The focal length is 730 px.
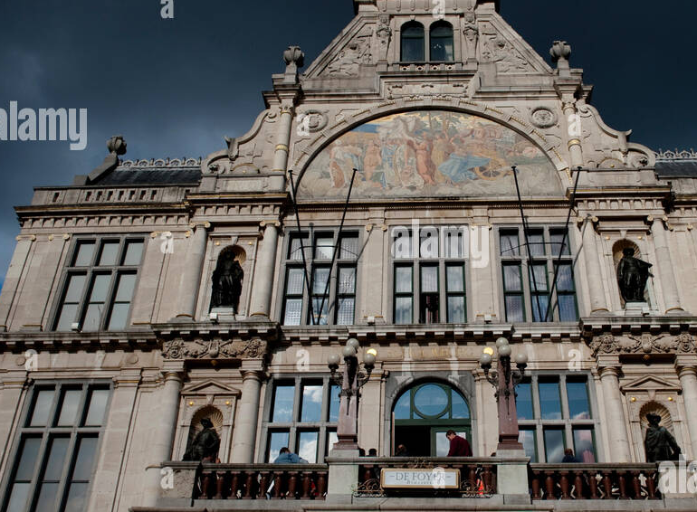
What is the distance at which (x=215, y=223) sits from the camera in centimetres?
2649

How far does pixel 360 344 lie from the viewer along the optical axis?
22.7 m

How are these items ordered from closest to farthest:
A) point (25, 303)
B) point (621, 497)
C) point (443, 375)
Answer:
point (621, 497) → point (443, 375) → point (25, 303)

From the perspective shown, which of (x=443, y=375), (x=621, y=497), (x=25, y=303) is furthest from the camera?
(x=25, y=303)

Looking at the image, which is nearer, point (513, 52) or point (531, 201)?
point (531, 201)

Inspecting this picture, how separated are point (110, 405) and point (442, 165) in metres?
13.8

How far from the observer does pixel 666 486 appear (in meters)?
16.5

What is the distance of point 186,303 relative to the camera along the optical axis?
24.6 metres

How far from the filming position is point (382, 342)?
74.1 feet

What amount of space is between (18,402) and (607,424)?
17894 mm

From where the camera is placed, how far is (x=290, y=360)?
23.1m

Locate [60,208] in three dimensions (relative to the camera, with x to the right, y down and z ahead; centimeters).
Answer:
(-1027, -168, 2805)

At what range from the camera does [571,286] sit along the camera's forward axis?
79.1 ft

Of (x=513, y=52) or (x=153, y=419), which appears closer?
(x=153, y=419)

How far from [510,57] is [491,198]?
7742mm

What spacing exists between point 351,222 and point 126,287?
26.4ft

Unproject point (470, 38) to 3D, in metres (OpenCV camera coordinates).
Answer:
(5.12, -9.11, 30.69)

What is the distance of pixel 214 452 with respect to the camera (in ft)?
64.6

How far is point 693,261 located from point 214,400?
16.3m

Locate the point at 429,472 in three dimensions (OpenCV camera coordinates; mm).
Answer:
(1857, 4972, 16551)

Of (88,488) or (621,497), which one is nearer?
(621,497)

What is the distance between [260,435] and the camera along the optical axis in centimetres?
2184

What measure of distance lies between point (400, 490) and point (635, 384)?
28.7ft
